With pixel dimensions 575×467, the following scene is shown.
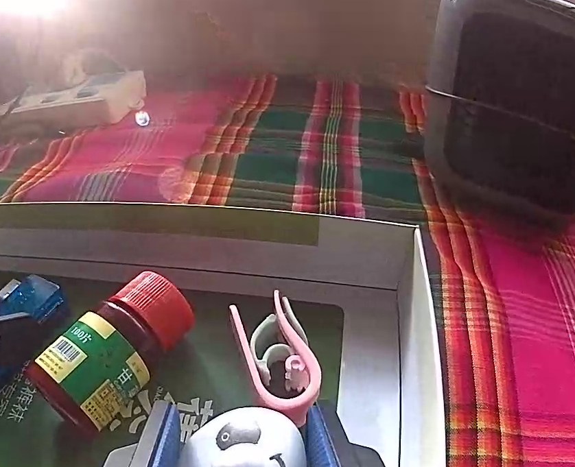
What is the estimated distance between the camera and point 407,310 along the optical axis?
0.495 ft

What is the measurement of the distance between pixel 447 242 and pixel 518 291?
1.78 inches

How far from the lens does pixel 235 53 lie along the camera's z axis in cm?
39.6

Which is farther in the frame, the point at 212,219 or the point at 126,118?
the point at 126,118

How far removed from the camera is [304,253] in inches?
6.63

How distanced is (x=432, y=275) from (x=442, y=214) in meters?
0.053

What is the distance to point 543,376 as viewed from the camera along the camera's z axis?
14.6cm

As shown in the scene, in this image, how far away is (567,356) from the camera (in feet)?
0.508

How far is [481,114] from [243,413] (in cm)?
19.2

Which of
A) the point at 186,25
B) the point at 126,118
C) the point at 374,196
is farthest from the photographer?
the point at 186,25

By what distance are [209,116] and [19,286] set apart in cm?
21.9

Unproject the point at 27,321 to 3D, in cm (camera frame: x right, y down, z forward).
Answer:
(-9.8, 3.0, 13.5)

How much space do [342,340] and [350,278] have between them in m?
0.028

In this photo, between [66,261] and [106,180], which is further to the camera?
[106,180]

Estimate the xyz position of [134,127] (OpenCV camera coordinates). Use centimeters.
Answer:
(-12.0, -8.9, 31.8)

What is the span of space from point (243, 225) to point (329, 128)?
0.175m

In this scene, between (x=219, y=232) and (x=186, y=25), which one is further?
(x=186, y=25)

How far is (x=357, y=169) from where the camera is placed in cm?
26.6

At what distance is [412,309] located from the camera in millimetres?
145

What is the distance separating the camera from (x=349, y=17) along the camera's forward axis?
14.10 inches

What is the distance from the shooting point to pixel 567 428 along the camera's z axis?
0.127 meters

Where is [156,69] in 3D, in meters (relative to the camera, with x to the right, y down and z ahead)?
(-0.134, -0.180, 0.414)

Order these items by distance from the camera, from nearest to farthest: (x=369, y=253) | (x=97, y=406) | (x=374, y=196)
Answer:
1. (x=97, y=406)
2. (x=369, y=253)
3. (x=374, y=196)
